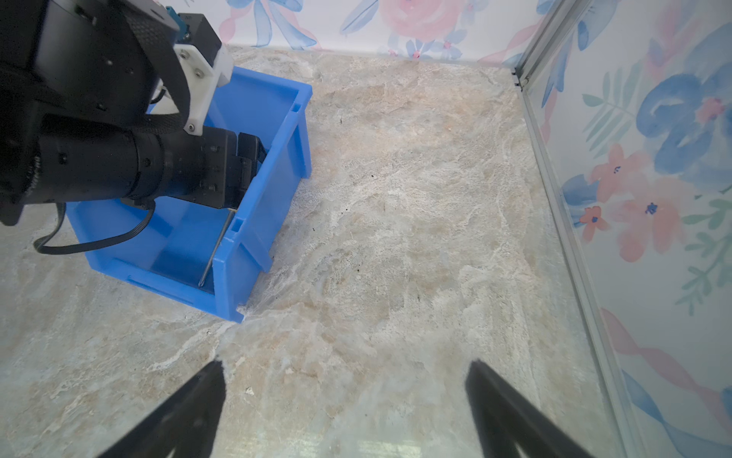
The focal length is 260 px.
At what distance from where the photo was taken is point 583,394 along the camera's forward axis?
27.0cm

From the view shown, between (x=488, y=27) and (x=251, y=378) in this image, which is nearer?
(x=251, y=378)

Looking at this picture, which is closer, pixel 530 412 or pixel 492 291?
pixel 530 412

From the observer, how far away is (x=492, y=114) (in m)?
0.431

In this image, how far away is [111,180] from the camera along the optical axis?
162 millimetres

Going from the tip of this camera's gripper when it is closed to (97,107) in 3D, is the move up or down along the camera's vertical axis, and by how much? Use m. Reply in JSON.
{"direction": "up", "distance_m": 0.108}

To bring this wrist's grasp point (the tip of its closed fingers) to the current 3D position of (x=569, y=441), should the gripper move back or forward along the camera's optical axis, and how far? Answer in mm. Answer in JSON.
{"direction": "back", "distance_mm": 35}

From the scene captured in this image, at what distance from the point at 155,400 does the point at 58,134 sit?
248 millimetres

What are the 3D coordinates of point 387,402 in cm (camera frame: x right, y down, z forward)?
(4.0, 16.8, 26.3)

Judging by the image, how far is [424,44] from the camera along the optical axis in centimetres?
49.8

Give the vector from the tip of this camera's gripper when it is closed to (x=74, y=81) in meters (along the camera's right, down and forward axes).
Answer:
(-0.128, -0.115, 0.026)

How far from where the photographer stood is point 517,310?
30.3 cm

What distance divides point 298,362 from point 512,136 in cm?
44.0

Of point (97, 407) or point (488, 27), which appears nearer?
point (97, 407)

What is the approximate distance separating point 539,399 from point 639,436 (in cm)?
14.3

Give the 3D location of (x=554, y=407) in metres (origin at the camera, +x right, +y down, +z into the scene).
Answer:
(0.213, 0.174, 0.264)

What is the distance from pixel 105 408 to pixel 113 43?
313mm

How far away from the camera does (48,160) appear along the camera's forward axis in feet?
0.429

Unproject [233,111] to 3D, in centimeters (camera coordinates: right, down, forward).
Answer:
(-15.3, -14.4, 34.2)

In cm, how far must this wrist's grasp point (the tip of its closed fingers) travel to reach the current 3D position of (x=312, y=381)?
20.5

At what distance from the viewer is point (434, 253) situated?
32.9 centimetres

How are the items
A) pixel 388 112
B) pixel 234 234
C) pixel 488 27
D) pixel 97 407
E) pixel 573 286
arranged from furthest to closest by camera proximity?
pixel 488 27 → pixel 388 112 → pixel 573 286 → pixel 97 407 → pixel 234 234

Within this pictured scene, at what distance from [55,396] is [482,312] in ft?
1.507

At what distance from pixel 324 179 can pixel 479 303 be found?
25.2 centimetres

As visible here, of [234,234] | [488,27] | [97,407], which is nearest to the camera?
[234,234]

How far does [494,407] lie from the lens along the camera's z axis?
0.256 ft

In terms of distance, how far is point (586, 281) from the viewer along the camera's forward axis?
367 mm
